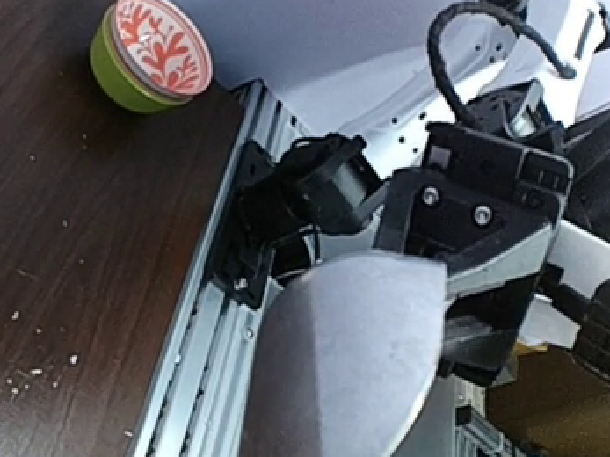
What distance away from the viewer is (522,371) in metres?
2.658

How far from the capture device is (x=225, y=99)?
668 mm

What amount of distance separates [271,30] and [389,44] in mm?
145

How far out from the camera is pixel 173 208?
1.739 ft

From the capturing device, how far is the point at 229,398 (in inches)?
19.58

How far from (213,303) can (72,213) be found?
155 mm

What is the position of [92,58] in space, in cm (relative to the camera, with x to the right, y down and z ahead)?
(-18.7, -15.1, 48.6)

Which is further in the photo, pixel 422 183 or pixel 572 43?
pixel 572 43

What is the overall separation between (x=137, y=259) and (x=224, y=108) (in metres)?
0.248

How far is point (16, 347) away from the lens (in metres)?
0.356

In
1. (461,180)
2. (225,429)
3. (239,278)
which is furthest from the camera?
(239,278)

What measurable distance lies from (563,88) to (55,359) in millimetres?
408

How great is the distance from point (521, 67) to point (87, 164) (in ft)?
1.144

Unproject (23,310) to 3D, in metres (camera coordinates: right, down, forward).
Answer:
(-0.190, 0.059, 0.370)

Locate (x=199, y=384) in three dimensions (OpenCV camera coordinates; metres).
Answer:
(-0.086, 0.130, 0.477)

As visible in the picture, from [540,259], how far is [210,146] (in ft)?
1.492

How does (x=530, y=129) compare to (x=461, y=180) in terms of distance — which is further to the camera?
(x=530, y=129)

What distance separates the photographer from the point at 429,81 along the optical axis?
1.728 feet

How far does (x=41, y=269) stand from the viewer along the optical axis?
0.394 m

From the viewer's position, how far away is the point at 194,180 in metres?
0.569

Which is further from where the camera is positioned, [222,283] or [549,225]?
[222,283]

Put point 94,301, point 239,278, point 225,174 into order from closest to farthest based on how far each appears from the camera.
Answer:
point 94,301 < point 239,278 < point 225,174

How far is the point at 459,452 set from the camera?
80.1cm
